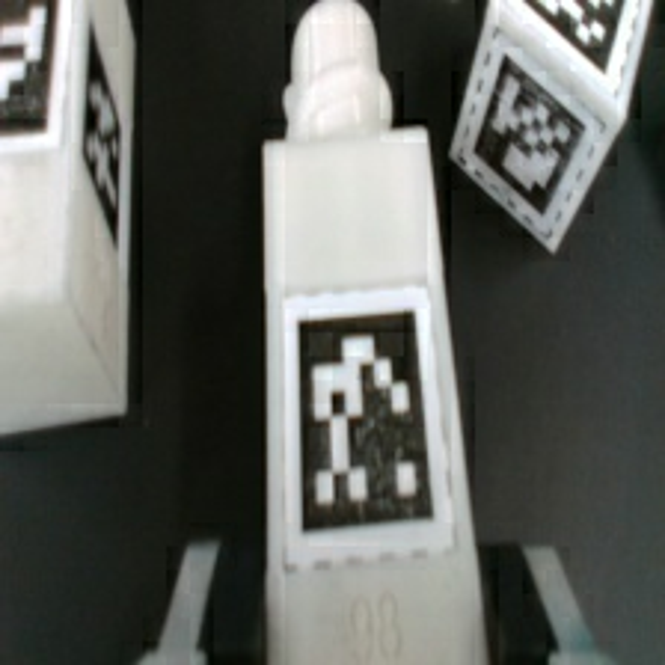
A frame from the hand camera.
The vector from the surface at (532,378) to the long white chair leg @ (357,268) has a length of 5.8 cm.
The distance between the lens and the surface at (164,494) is 9.7 cm.
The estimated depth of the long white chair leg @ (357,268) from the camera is 8.0 cm.
